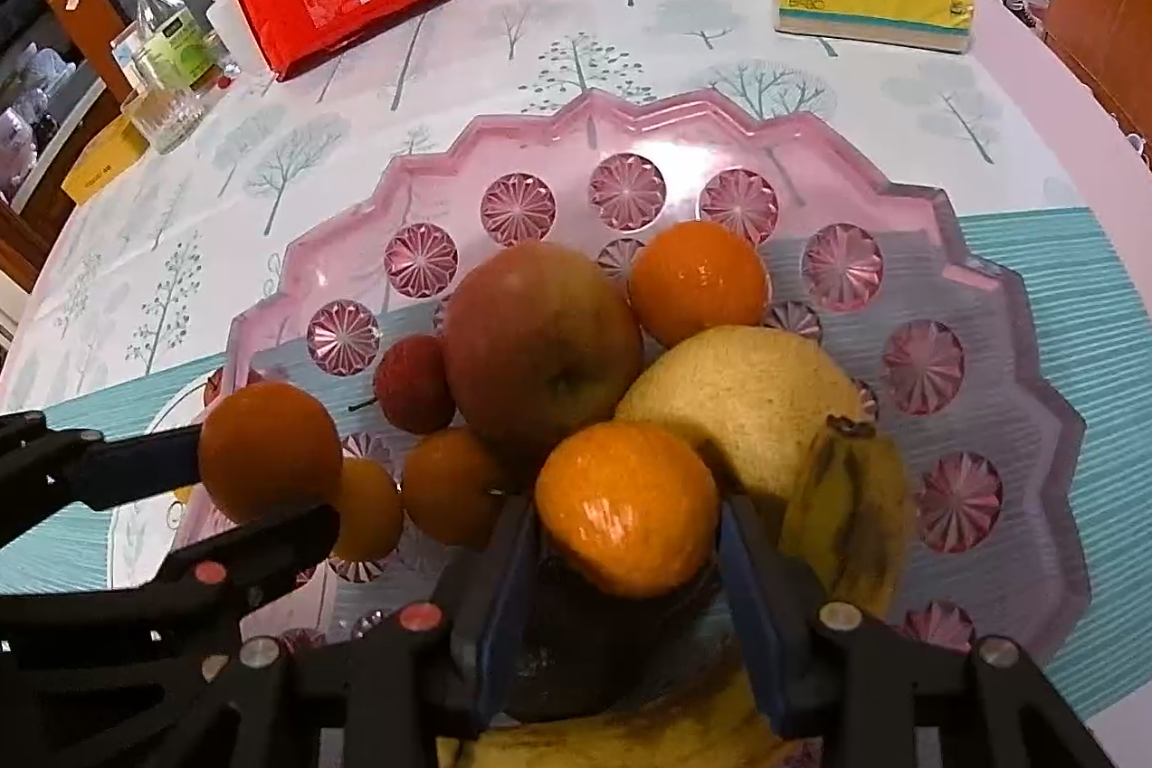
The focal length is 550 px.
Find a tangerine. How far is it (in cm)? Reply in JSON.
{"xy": [626, 509], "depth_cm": 10.7}
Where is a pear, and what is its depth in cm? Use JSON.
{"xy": [744, 390], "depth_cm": 13.2}
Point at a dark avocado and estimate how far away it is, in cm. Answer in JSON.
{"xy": [590, 658], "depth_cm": 12.4}
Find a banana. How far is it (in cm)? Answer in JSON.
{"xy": [626, 758], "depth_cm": 10.4}
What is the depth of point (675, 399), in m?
0.141
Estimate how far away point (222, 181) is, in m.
0.358
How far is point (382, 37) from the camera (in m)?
0.415
